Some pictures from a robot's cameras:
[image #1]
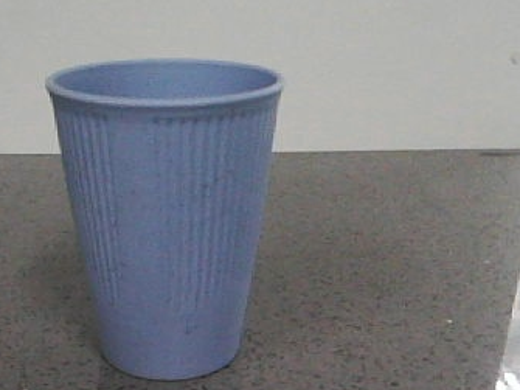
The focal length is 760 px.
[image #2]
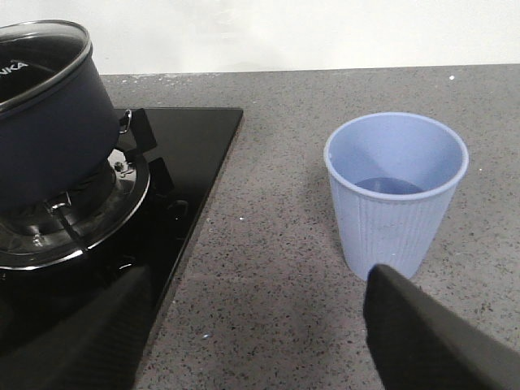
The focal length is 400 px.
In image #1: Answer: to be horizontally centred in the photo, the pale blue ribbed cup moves right.
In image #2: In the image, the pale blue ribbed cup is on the right.
